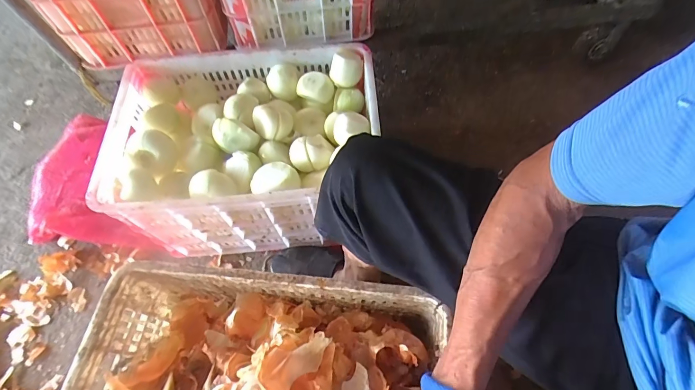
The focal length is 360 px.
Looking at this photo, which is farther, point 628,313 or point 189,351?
point 189,351

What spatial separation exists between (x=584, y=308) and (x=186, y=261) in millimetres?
715

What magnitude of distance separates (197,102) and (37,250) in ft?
1.566

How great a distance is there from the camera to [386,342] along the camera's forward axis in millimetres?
503

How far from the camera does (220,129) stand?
0.614 metres

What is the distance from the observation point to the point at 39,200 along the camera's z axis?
721 mm

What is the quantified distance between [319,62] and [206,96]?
236mm

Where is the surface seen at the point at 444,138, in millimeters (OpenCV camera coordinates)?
(242, -139, 885)

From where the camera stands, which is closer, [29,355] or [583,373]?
[583,373]

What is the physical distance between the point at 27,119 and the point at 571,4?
128.1 cm

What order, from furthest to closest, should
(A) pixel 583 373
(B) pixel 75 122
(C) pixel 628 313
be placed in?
(B) pixel 75 122, (A) pixel 583 373, (C) pixel 628 313

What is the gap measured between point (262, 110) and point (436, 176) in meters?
0.382

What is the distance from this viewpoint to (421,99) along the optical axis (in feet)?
2.887

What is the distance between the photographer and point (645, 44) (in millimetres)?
842

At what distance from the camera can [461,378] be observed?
1.019 ft

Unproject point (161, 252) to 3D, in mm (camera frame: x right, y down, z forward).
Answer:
(-402, 124, 772)

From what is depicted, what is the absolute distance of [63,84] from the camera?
0.889 m

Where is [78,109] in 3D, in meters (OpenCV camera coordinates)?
(-0.653, -0.209, 0.865)

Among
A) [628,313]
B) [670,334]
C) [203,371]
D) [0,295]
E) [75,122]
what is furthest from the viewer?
[75,122]

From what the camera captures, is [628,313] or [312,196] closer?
[628,313]

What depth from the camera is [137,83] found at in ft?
2.191

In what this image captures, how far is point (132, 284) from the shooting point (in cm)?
53.3

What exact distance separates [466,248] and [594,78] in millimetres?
746
